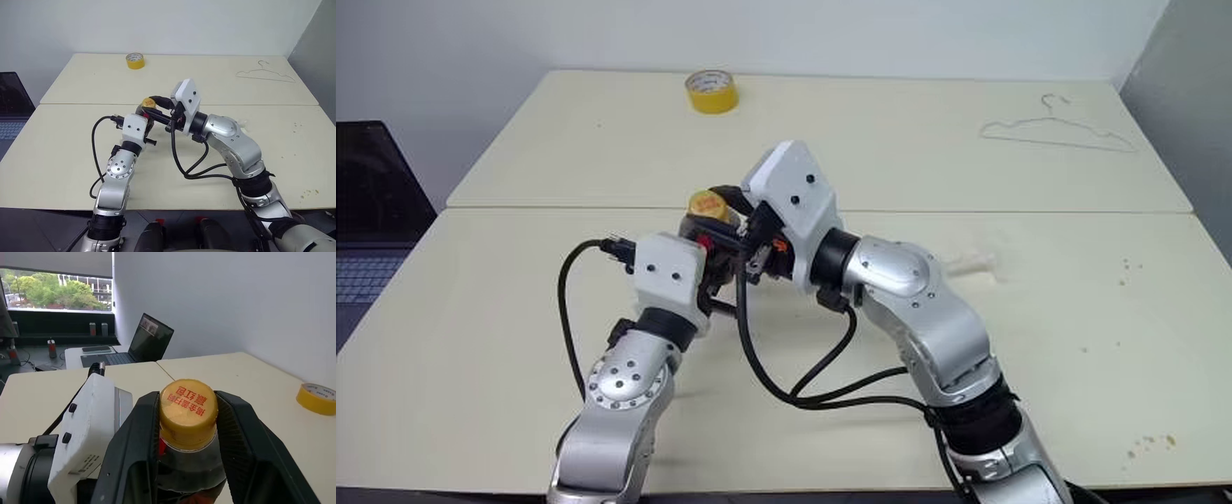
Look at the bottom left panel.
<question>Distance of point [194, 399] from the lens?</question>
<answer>The depth is 9.1 centimetres.</answer>
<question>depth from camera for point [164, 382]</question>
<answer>It's 51.4 centimetres away.</answer>
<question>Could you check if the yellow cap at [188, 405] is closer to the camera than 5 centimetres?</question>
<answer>no</answer>
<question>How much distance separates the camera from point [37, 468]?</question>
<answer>Approximately 12.8 centimetres.</answer>
